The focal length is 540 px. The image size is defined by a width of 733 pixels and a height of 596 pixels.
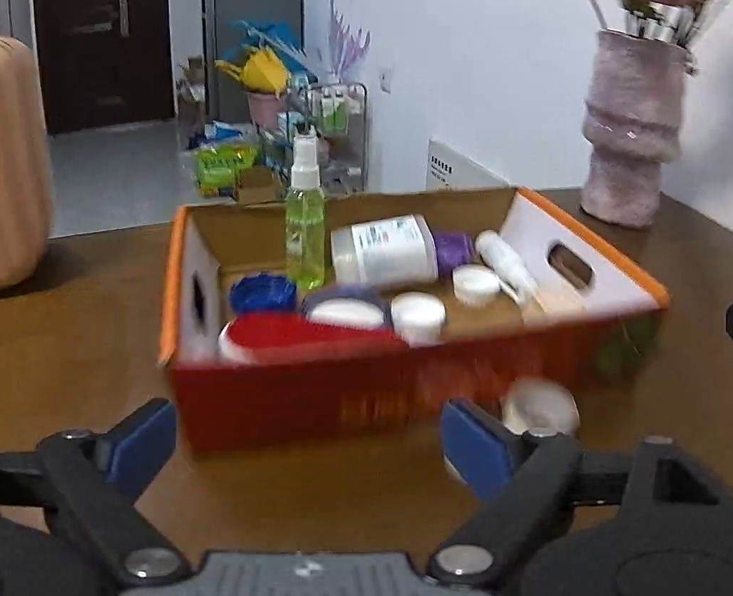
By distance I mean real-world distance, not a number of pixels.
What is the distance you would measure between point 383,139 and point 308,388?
1.788m

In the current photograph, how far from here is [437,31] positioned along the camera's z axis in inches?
56.66

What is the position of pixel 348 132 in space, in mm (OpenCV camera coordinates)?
(-65, -663, 2084)

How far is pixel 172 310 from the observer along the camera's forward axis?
0.290 meters

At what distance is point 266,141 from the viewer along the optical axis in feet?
8.530

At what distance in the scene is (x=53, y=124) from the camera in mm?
3936

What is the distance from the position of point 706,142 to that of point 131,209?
2.619 m

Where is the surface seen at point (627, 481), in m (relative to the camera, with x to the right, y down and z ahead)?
(0.045, 0.031, 0.080)

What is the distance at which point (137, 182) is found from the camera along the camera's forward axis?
2943mm

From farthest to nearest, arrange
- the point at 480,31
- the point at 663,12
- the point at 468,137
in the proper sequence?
1. the point at 468,137
2. the point at 480,31
3. the point at 663,12

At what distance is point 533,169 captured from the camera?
3.806 ft

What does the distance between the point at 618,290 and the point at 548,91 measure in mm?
831

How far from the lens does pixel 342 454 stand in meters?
0.301

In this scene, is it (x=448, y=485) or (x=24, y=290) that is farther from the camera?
(x=24, y=290)

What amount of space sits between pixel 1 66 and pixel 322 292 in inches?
13.20

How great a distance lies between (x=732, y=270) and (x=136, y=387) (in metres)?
0.651

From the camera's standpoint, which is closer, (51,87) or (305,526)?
(305,526)

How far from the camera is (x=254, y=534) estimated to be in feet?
0.817

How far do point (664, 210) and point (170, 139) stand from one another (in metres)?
3.769

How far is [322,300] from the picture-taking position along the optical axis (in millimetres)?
430

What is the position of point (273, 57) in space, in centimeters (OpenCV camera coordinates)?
(-44.1, -118.6, 242.6)

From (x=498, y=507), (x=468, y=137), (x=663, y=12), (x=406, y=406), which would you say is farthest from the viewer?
(x=468, y=137)
